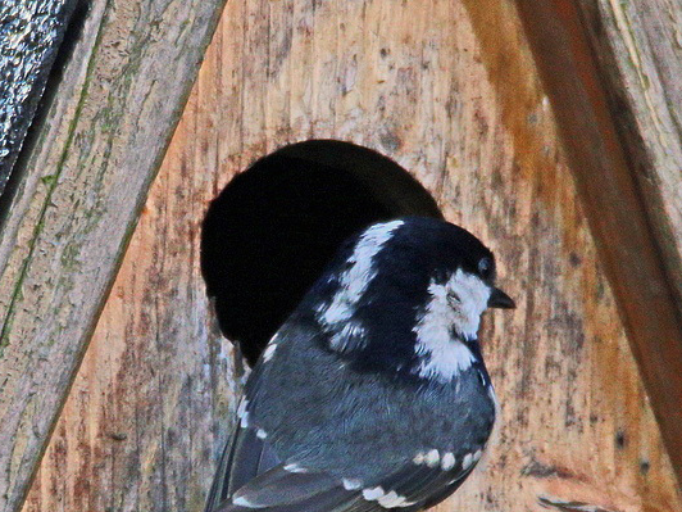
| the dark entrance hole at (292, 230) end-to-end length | 4cm. |
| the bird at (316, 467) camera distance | 31cm. |
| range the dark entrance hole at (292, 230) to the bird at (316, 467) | 10cm. |
